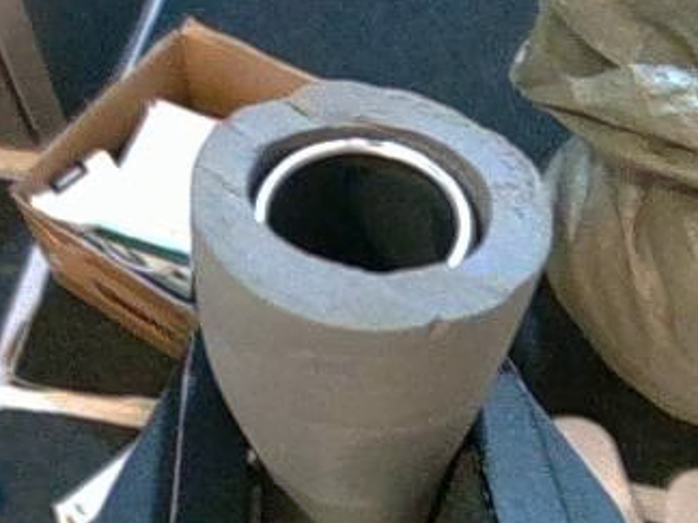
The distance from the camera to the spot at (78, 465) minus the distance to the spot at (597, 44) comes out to 6.5 inches.
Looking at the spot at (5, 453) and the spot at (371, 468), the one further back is the spot at (5, 453).
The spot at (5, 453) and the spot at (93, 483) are 4.8 inches apart.
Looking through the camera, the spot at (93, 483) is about 34.8 inches away.
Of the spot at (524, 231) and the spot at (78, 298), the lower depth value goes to the spot at (524, 231).
